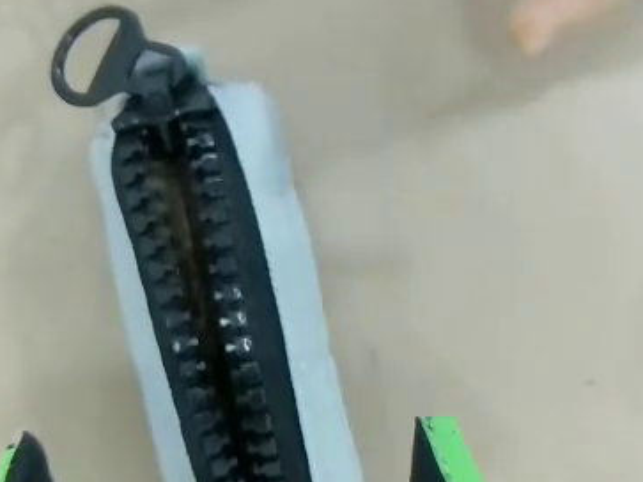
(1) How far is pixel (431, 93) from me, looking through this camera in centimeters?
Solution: 27cm.
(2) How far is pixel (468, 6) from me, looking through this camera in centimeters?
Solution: 27cm.
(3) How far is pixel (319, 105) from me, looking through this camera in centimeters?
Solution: 27cm.
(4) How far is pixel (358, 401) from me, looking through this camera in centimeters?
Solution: 27cm.
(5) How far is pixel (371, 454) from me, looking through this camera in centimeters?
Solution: 27cm.
